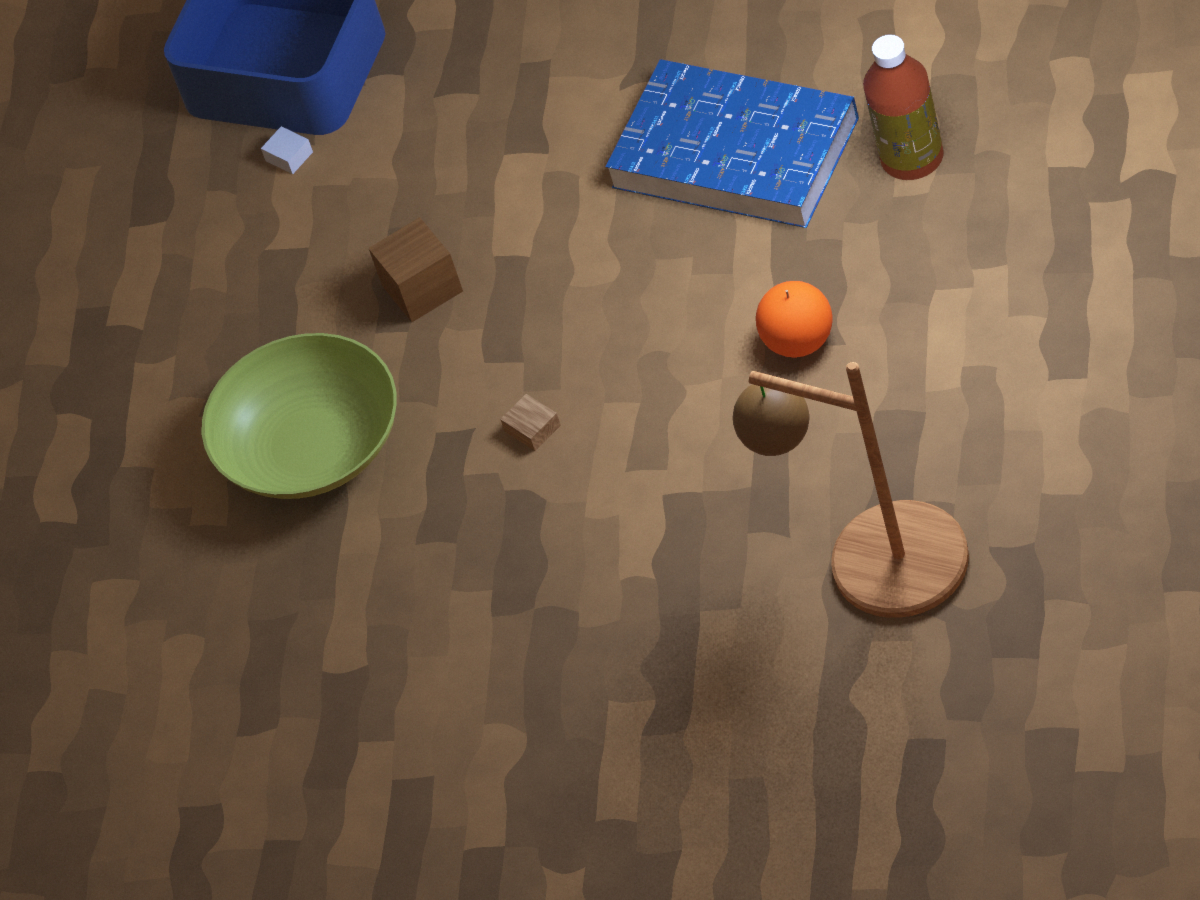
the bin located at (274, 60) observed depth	16 feet.
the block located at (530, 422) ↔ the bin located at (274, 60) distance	2 feet.
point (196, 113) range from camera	16 feet.
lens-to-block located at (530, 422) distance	15 feet.
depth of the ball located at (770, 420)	14 feet.
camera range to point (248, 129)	16 feet.
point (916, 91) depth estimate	15 feet.
